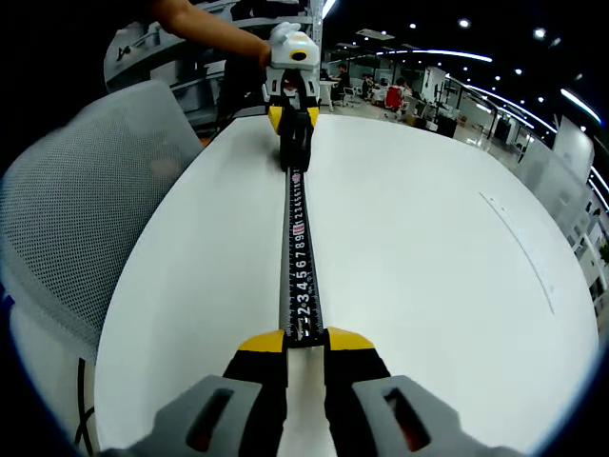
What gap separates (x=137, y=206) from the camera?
211 mm

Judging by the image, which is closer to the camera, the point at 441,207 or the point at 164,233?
the point at 164,233

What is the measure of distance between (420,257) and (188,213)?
0.270 meters

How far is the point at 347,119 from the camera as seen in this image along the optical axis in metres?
0.554

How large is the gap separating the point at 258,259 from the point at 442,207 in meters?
0.265

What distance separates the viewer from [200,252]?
0.584ft

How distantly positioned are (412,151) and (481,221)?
0.240m

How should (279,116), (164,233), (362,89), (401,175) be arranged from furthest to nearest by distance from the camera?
(362,89), (401,175), (279,116), (164,233)

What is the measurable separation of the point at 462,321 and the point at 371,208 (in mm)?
166

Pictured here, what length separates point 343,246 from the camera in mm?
192

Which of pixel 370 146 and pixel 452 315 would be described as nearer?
pixel 452 315

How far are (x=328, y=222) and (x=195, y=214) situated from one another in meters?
0.159

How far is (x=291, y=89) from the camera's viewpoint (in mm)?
295

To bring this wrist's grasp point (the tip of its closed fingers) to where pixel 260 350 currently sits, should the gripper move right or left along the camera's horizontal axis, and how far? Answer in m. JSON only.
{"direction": "left", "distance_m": 0.026}

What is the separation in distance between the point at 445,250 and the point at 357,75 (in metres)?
6.078

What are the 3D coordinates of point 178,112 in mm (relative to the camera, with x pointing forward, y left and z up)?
(287, 263, 247)

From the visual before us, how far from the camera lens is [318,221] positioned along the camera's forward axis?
0.215 metres

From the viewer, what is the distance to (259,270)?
16.9 cm

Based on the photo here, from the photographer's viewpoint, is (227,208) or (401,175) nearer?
(227,208)

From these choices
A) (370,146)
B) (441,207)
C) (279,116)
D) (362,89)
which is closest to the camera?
(441,207)

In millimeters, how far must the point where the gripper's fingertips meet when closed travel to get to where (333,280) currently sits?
50

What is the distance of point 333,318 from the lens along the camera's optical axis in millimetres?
142

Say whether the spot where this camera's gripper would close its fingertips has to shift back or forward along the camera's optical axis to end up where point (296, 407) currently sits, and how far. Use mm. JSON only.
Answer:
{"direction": "back", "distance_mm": 31}

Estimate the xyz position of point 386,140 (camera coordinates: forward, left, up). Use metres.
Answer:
(0.433, -0.194, 0.235)

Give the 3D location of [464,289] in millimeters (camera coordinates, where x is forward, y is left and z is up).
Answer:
(157, -162, -57)

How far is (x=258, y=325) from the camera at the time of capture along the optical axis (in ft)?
0.444

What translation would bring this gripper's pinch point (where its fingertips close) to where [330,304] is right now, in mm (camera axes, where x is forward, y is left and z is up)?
(25, -13, 8)
